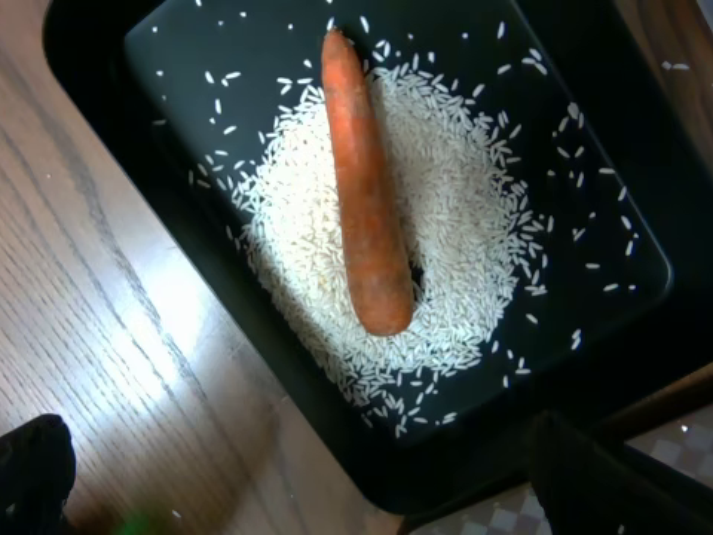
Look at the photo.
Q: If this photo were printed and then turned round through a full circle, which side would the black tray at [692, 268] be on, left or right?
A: right
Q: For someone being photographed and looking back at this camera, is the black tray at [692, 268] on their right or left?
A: left
